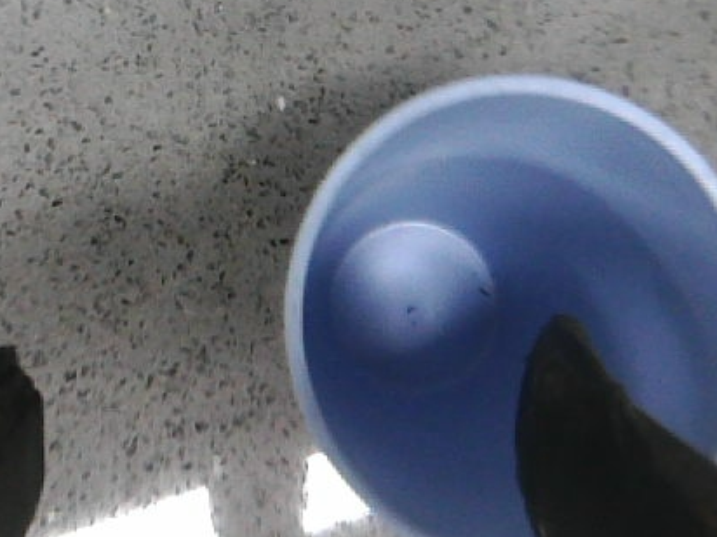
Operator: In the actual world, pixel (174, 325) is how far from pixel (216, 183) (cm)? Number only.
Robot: 4
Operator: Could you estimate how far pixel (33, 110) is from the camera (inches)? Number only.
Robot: 9
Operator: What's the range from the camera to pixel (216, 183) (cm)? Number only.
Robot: 24
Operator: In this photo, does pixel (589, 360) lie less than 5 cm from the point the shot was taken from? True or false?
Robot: False
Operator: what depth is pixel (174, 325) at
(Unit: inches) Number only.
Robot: 9
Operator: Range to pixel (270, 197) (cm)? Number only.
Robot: 24
